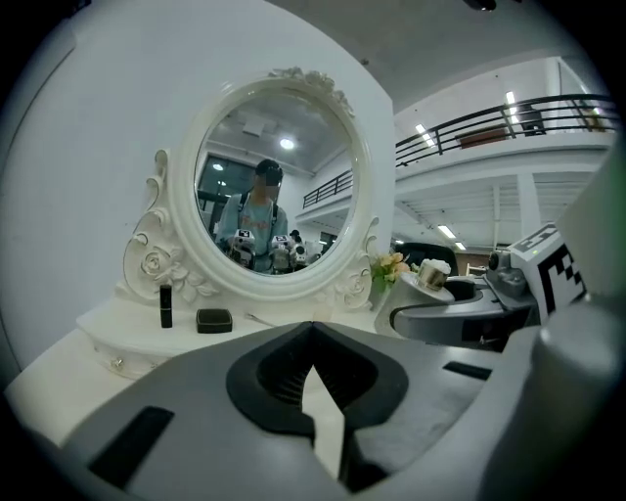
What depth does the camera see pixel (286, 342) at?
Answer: It's about 7.4 centimeters away.
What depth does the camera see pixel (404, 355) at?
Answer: It's about 5.4 centimeters away.
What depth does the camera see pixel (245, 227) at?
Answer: It's about 33.4 centimeters away.
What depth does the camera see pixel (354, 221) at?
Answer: It's about 44.4 centimeters away.
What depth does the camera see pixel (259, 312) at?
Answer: It's about 31.7 centimeters away.
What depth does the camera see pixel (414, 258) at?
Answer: It's about 54.7 centimeters away.
